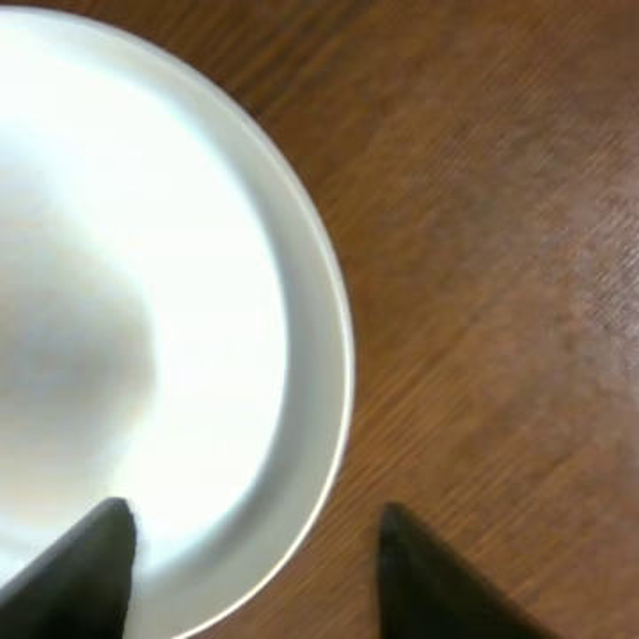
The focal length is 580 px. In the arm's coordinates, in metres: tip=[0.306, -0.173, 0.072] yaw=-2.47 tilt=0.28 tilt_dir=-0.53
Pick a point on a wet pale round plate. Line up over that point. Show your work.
Wet pale round plate: at (32, 210)
Where the gripper would land: (279, 387)
Gap right in the picture ≈ -0.075 m
Gap up in the picture ≈ 0.053 m
Picture right, in the arm's axes = (cos(yaw), sin(yaw)) = (cos(-2.47), sin(-2.47)) = (-0.783, -0.622)
Picture up, in the arm's axes = (-sin(yaw), cos(yaw)) = (0.622, -0.783)
Move = gap right × picture right + gap up × picture up = -0.075 × (-0.783, -0.622) + 0.053 × (0.622, -0.783) = (0.092, 0.005) m
Goal = tip + move = (0.306, -0.173) + (0.092, 0.005) = (0.398, -0.168) m
Length of the move = √(0.092² + 0.005²) = 0.092 m
Lined up already (within 0.02 m)? 0.092 ≥ 0.02, so no
